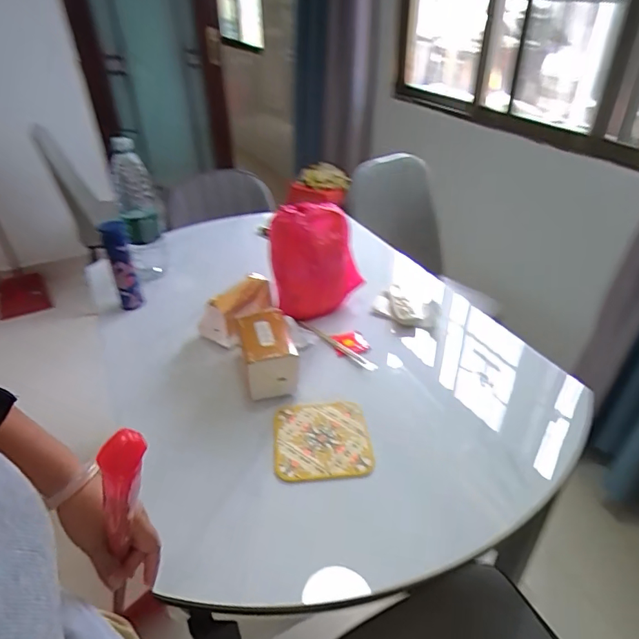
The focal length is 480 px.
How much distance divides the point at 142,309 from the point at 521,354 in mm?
1807

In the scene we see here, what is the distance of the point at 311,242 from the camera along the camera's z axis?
2.992 ft

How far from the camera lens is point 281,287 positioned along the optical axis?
1006 mm

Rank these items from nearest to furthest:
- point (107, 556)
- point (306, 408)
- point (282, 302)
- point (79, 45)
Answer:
point (107, 556)
point (306, 408)
point (282, 302)
point (79, 45)

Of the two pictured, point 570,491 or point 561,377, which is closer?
point 570,491

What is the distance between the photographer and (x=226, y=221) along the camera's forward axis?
4.706ft

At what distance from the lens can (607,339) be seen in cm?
168.3

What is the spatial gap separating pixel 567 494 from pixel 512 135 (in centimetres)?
127.3

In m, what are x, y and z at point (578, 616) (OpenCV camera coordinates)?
(0.862, 0.989, 1.603)

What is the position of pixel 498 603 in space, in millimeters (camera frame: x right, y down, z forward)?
(346, 547, 927)

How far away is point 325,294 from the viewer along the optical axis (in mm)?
982

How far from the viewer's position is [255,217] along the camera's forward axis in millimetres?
1453

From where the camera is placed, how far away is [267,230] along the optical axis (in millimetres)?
1390

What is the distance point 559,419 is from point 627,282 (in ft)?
3.589

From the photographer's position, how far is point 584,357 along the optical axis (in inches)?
70.46

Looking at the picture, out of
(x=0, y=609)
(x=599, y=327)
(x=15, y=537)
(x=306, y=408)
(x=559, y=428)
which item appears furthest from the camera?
(x=559, y=428)

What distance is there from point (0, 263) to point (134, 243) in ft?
5.854

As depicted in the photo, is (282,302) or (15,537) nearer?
(15,537)

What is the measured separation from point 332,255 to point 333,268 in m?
0.024

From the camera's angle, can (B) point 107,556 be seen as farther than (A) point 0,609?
Yes

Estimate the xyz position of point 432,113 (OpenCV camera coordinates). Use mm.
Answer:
(467, -855, 1993)

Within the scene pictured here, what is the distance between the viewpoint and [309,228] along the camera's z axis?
0.911 m

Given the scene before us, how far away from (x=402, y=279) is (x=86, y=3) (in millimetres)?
1875
